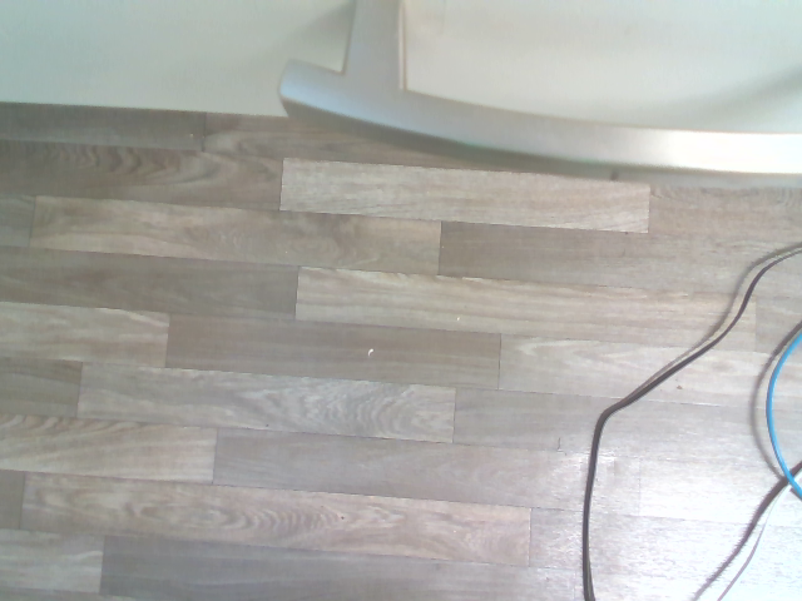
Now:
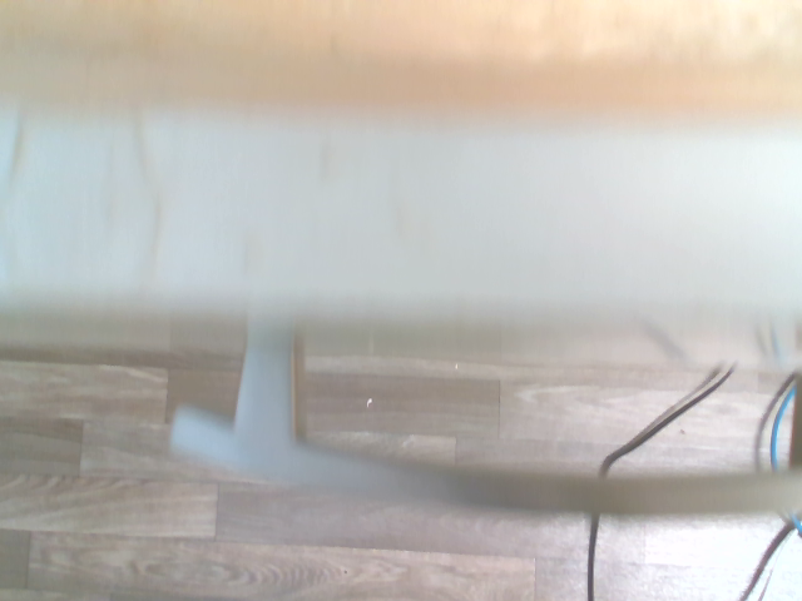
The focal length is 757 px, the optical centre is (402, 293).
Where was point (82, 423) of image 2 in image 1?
[80, 365]
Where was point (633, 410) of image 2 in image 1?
[632, 364]
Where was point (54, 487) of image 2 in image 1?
[51, 428]
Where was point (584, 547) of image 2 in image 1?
[580, 498]
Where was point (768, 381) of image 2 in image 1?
[766, 340]
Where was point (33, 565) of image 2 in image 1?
[27, 506]
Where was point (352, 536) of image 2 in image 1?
[350, 483]
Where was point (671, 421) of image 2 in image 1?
[669, 376]
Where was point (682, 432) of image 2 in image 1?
[679, 388]
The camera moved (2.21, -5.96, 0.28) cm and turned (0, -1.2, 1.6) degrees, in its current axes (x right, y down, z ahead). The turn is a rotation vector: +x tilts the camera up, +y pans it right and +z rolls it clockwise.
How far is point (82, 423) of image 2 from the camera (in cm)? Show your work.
Match in image 1: (80, 365)
Lens distortion: small
Corrected for the turn = (80, 365) rotated by (0, 1.2, -1.6) degrees = (101, 373)
Parallax in y = 373 - 423 = -50 px
Pixels from centre = 373 - 293 = 80 px
Depth = (focal length · move down - pixels from centre · move ahead) / parallax = (757 · (-5.96) - 80 · 0.28) / (-50) = (-4511.72 - 22.4) / (-50) = -4534.12 / (-50) = 90.7 cm
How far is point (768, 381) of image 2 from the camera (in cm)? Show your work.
Match in image 1: (766, 340)
Lens distortion: small
Corrected for the turn = (766, 340) rotated by (0, 1.2, -1.6) degrees = (787, 330)
Parallax in y = 330 - 381 = -51 px
Pixels from centre = 330 - 293 = 37 px
Depth = (focal length · move down - pixels from centre · move ahead) / parallax = (757 · (-5.96) - 37 · 0.28) / (-51) = (-4511.72 - 10.36) / (-51) = -4522.08 / (-51) = 88.7 cm
